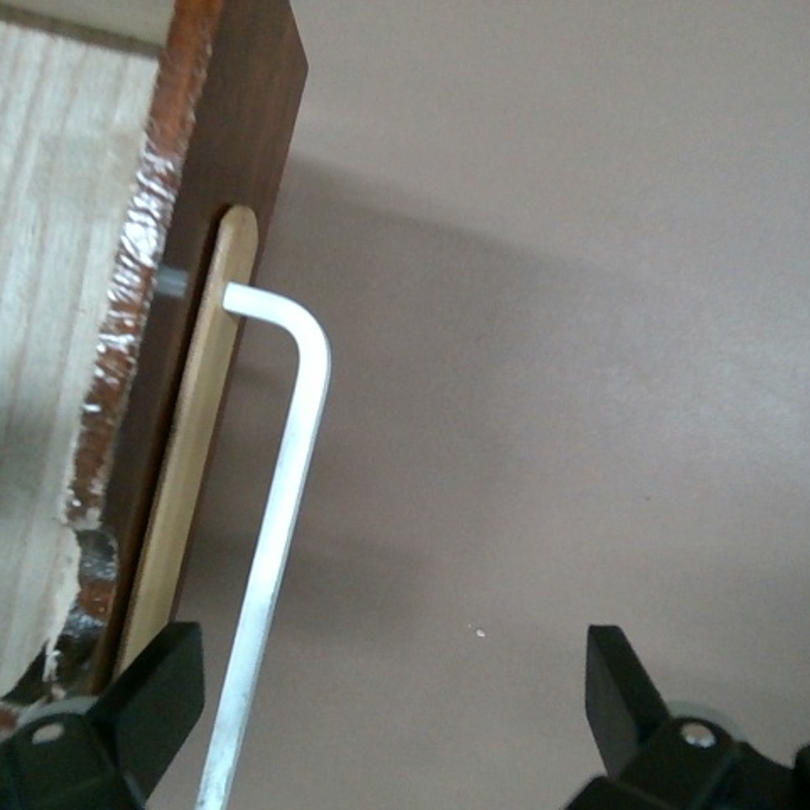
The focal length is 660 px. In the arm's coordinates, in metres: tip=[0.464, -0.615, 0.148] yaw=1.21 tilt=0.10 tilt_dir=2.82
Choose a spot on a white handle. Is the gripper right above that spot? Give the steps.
White handle: at (274, 507)
Spot straight below the gripper: (416, 540)
Offset right in the image ~ -0.026 m
Offset up in the image ~ 0.041 m
Image right, in the arm's axes = (cos(yaw), sin(yaw)) = (cos(1.21), sin(1.21)) = (0.353, 0.936)
Image up, in the arm's axes = (-sin(yaw), cos(yaw)) = (-0.936, 0.353)
Move = offset right * image right + offset up * image up = -0.026 * (0.353, 0.936) + 0.041 * (-0.936, 0.353) = (-0.048, -0.010) m
Target = tip + move = (0.464, -0.615) + (-0.048, -0.010) = (0.416, -0.625) m
Length of the move = sqrt((-0.048)**2 + (-0.010)**2) = 0.049 m
Lined up (within 0.02 m)? 0.049 >= 0.02, so no
